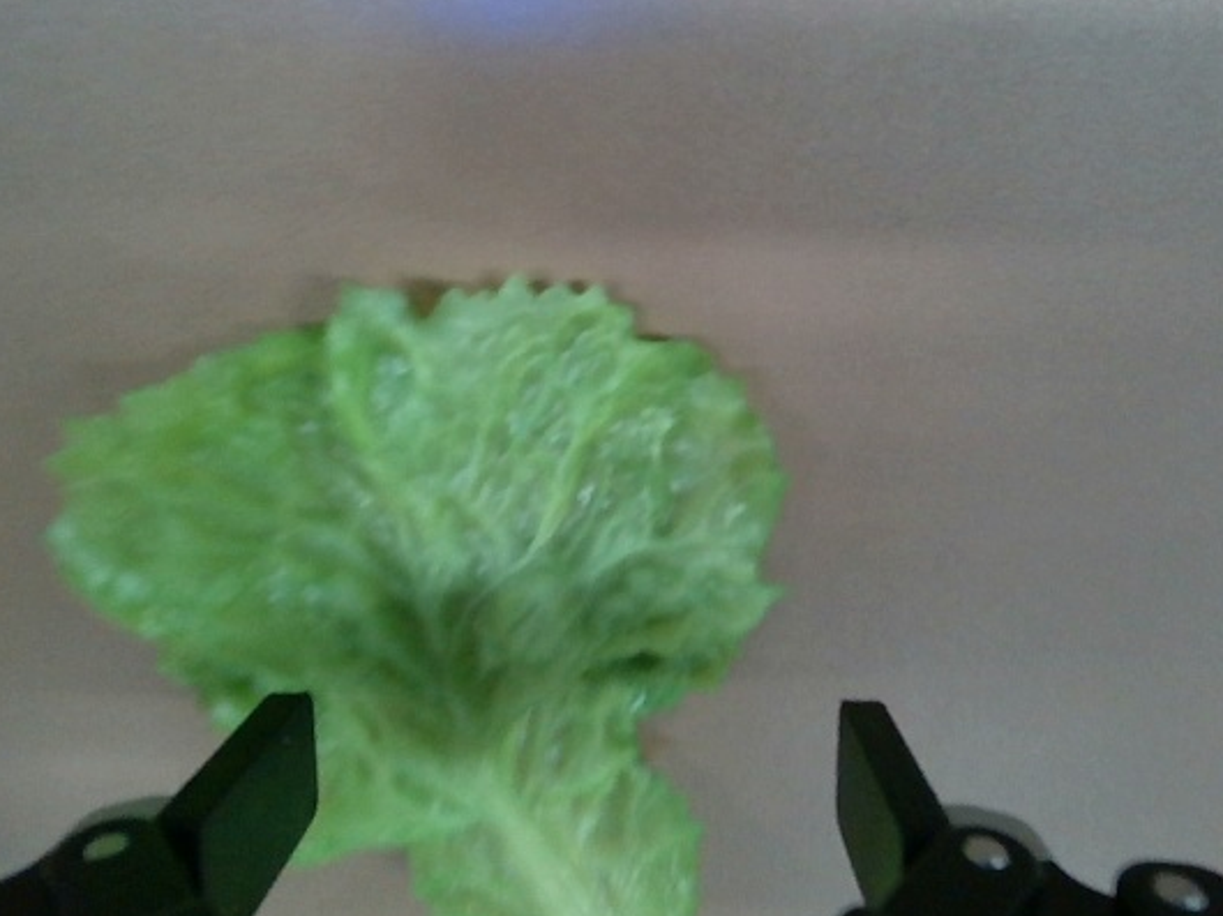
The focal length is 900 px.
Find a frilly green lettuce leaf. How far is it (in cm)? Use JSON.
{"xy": [441, 541], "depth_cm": 14.3}
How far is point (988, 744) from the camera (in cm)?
20.0
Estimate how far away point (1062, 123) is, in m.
0.138
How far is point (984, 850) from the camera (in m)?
0.103
